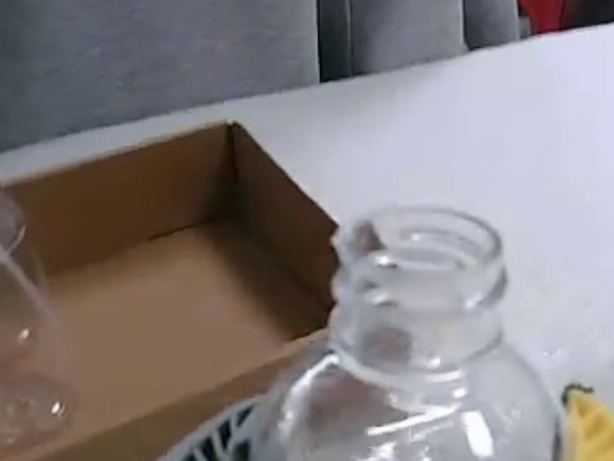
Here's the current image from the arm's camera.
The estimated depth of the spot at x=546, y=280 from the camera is 16in.
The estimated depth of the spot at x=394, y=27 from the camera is 21in.
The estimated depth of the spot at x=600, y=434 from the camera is 4in.
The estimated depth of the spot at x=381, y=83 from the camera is 25in.
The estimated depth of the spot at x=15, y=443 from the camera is 12in.
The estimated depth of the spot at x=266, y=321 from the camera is 15in.
